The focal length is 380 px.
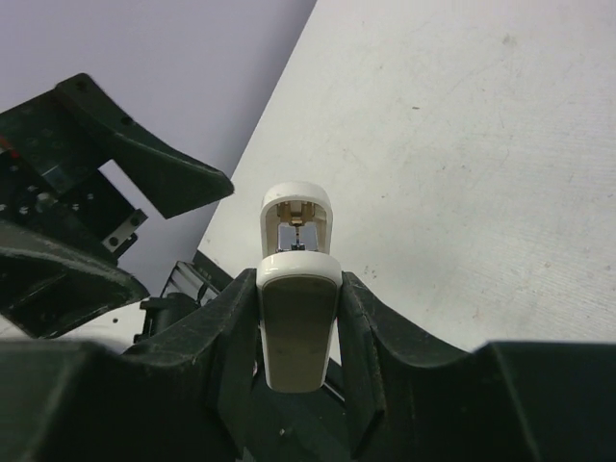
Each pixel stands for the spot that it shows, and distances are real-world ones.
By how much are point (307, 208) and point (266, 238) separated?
21mm

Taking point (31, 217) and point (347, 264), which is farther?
point (347, 264)

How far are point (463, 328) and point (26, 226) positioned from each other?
36.3 cm

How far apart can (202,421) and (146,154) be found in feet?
0.612

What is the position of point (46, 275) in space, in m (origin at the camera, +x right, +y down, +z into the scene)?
(-0.122, 0.022, 0.177)

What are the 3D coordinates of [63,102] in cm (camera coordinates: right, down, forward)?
(-14.4, -7.5, 22.2)

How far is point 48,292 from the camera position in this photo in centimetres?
18.6

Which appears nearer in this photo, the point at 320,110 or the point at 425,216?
the point at 425,216

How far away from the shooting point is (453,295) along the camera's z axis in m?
0.389

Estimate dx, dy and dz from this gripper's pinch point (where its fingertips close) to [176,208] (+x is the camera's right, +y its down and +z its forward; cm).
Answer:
(-7.9, -3.2, 8.9)

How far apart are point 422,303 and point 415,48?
14.85 inches

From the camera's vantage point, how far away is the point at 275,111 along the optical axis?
2.557ft

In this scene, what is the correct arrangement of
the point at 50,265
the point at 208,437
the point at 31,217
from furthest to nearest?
the point at 31,217
the point at 50,265
the point at 208,437

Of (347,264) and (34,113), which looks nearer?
(34,113)

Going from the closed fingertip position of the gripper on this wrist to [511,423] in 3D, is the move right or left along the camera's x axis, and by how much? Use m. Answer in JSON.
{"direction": "right", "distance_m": 0.021}

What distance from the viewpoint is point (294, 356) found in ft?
0.516

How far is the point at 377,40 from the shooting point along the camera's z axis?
2.041 feet

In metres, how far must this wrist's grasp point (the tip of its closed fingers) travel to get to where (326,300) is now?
0.021

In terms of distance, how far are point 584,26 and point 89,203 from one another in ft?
1.616

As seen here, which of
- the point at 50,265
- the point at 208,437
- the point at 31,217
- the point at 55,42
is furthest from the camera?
the point at 55,42

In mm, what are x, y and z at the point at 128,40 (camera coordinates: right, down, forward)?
(-323, -344, 682)

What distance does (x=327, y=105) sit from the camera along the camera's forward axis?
0.658 m

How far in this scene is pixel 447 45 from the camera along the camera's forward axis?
20.13 inches

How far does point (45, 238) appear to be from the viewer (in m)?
0.167

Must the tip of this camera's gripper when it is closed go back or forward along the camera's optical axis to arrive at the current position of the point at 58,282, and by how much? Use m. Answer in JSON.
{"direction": "forward", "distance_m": 0.027}

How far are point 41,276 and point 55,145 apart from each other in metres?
0.084

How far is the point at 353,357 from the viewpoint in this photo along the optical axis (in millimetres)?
101
